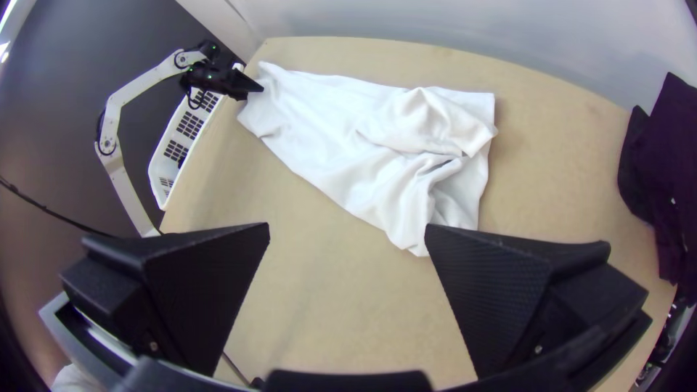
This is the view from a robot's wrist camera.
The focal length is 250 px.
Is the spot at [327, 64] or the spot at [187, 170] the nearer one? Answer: The spot at [327, 64].
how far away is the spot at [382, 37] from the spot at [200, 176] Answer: Roughly 0.648 metres in a straight line.
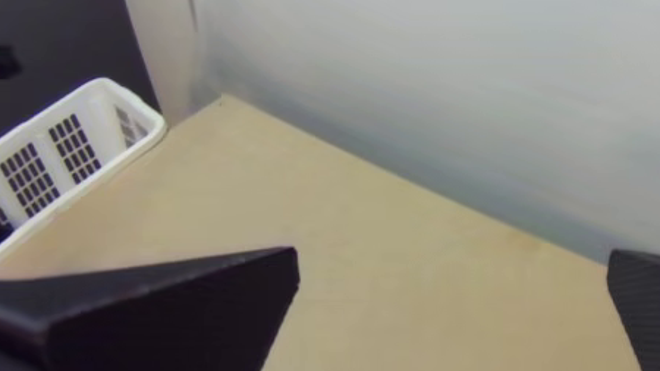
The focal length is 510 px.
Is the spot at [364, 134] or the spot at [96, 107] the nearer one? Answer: The spot at [364, 134].
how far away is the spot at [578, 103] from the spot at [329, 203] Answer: Roughly 0.329 metres in a straight line.
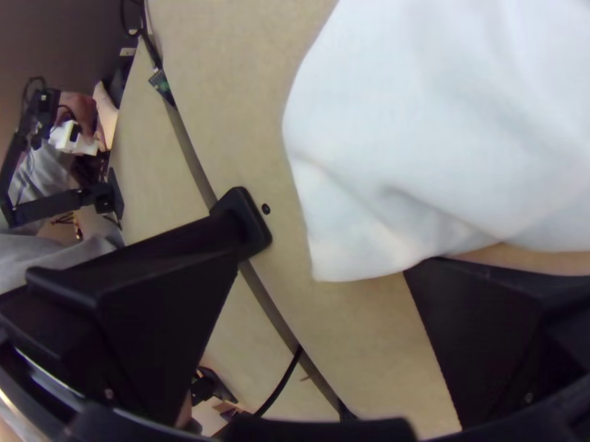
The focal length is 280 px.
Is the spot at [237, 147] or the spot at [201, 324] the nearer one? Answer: The spot at [201, 324].
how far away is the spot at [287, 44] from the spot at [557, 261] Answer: Roughly 0.172 metres in a straight line.
